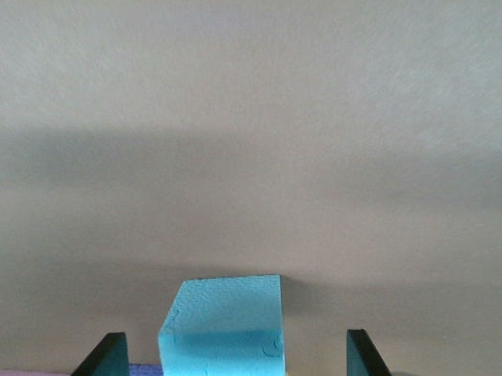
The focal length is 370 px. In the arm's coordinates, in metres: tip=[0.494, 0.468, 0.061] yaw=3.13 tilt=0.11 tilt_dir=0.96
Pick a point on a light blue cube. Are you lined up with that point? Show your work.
Light blue cube: pixel (227, 353)
Going straight down, the gripper lands at: (241, 321)
Gap right in the picture ~ -0.006 m
Gap up in the picture ~ -0.012 m
Picture right, in the arm's axes = (cos(yaw), sin(yaw)) = (cos(3.13), sin(3.13)) = (-1.000, 0.012)
Picture up, in the arm's axes = (-sin(yaw), cos(yaw)) = (-0.012, -1.000)
Move = gap right * picture right + gap up * picture up = -0.006 * (-1.000, 0.012) + (-0.012) * (-0.012, -1.000) = (0.006, 0.012) m
New position = tip + move = (0.494, 0.468) + (0.006, 0.012) = (0.500, 0.480) m
Length of the move = sqrt(0.006**2 + 0.012**2) = 0.013 m
Lined up (within 0.02 m)? 0.013 < 0.02, so yes
